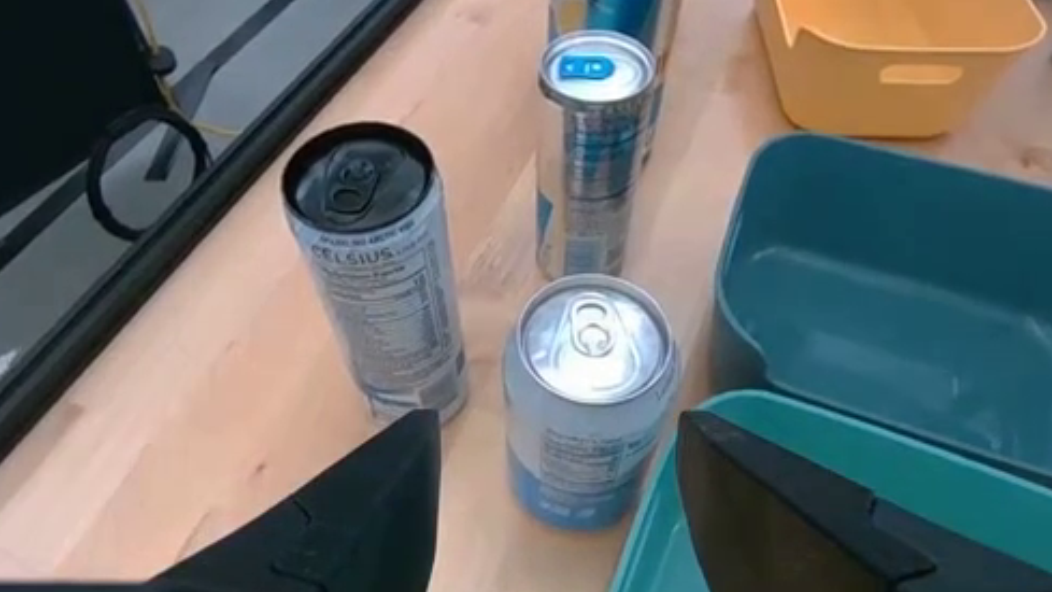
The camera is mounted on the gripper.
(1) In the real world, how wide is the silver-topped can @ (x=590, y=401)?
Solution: Close to 6.1 cm.
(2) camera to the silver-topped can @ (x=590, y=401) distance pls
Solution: 23.6 cm from the camera.
